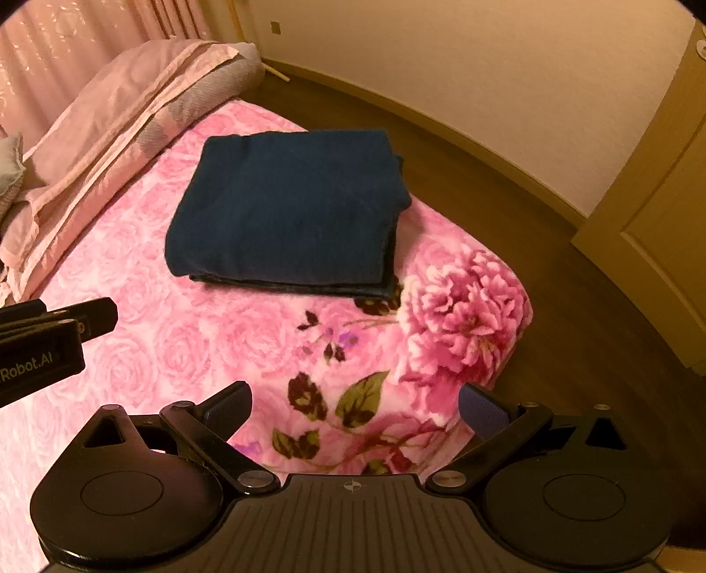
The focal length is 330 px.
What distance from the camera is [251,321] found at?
409 mm

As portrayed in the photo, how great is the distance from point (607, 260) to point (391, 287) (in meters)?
1.021

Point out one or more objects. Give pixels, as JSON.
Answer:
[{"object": "wooden door", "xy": [662, 229]}]

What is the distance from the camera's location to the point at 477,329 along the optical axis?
0.378 meters

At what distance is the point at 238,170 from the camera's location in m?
0.392

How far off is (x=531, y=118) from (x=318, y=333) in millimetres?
1070

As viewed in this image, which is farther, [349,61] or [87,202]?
[349,61]

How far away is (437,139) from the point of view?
126.5 cm

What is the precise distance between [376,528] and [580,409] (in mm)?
1050

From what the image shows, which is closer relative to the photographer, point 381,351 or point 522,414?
point 522,414

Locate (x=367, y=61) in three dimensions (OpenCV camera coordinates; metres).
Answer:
(0.058, -1.107, 1.185)

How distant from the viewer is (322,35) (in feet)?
3.894

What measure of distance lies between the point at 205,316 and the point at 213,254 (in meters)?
0.103

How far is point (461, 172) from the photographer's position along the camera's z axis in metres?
1.184

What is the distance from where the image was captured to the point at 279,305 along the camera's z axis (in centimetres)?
41.3

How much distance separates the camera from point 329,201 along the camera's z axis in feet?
1.159

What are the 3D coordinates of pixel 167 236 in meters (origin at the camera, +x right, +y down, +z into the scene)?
(-0.235, -0.089, 0.364)

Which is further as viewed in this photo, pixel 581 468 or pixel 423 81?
pixel 423 81
